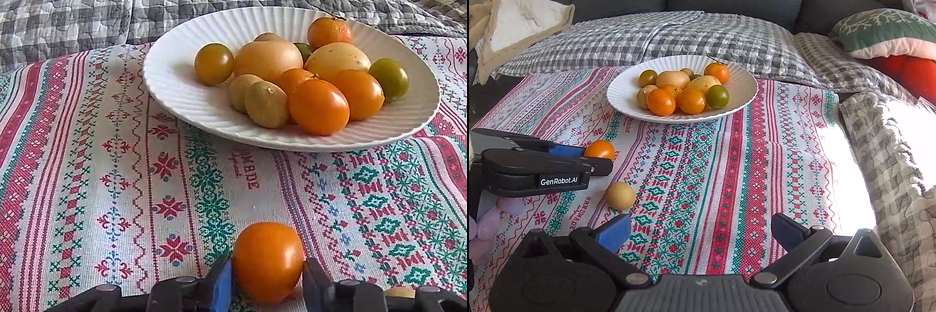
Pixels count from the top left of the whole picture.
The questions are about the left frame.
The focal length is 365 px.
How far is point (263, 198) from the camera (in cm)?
20.4
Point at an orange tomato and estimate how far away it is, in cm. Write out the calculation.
Location: (268, 267)
Edge pixels: (259, 304), (275, 221)
Apparent span = √((275 − 259)² + (304 − 221)²) = 85 px
Physical span ≈ 3.6 cm
Distance from the camera = focal length × physical span ÷ apparent span = 365 × 3.6 ÷ 85 = 15.5 cm
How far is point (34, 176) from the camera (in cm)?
19.7
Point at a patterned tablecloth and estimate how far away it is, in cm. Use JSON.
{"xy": [33, 188], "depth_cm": 18.9}
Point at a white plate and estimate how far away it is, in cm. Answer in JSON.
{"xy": [180, 100], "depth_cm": 21.1}
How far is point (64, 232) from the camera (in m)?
0.17
